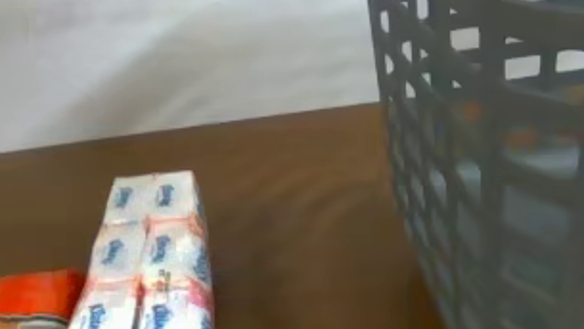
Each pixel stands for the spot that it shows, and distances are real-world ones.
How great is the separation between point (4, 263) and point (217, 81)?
27.3 centimetres

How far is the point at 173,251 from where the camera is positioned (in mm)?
316

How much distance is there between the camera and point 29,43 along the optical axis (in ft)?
1.924

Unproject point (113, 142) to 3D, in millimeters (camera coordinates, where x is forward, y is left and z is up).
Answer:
(620, 181, 22)

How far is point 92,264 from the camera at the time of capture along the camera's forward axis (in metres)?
0.309

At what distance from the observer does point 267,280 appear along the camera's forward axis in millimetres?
400

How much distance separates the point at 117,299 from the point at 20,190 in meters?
0.317

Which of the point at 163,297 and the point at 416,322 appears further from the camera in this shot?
the point at 416,322

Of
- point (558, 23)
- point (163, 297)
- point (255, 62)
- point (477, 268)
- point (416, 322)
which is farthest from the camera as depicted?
point (255, 62)

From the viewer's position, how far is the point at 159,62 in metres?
0.606

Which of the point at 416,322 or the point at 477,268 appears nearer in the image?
the point at 477,268

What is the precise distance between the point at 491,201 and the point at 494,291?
40 millimetres

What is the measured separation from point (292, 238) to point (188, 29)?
255 millimetres

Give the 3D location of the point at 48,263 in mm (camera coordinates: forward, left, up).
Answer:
(439, 180, -73)

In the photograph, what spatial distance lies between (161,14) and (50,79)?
0.130m

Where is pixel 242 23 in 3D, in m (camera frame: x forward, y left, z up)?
(0.596, 0.048, 0.130)

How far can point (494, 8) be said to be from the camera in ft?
0.595

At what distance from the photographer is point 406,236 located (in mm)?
429

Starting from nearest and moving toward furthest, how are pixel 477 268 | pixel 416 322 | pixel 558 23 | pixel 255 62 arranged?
1. pixel 558 23
2. pixel 477 268
3. pixel 416 322
4. pixel 255 62

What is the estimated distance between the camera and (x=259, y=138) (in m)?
0.593

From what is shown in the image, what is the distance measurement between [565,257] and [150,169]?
417 millimetres

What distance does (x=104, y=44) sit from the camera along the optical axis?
594mm

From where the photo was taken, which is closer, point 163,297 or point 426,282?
point 163,297
